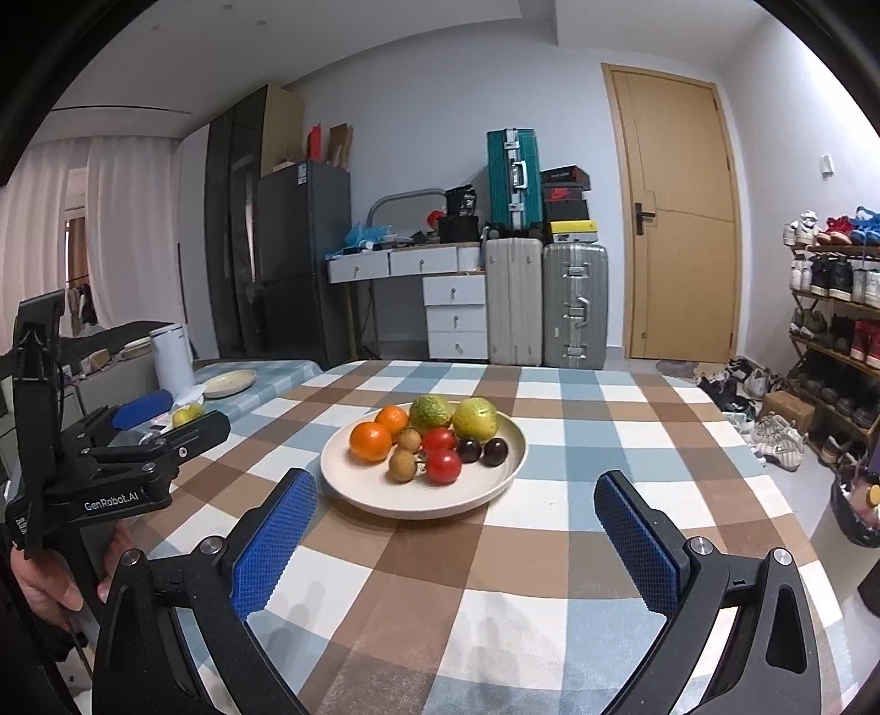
how wide would u say the red tomato near (444, 465) is
a) 15.6 cm
b) 3.0 cm
c) 5.2 cm
d) 9.0 cm
b)
What distance is the red tomato near (444, 465) from the camera at?
a) 6.3 cm
b) 58.4 cm
c) 13.2 cm
d) 27.8 cm
d)
Depth reading at the brown fruit near (401, 465)?
a) 56.4 cm
b) 14.1 cm
c) 113.1 cm
d) 28.2 cm
d)
What's the range from the camera to the cream plate near (364, 485)?
a) 14.5 cm
b) 28.5 cm
c) 110.3 cm
d) 56.0 cm
b)
Give me the direct distance from the brown fruit near (401, 465) to the cream plate near (364, 485).
a) 4.1 cm
b) 1.5 cm
c) 6.6 cm
d) 2.5 cm
a)
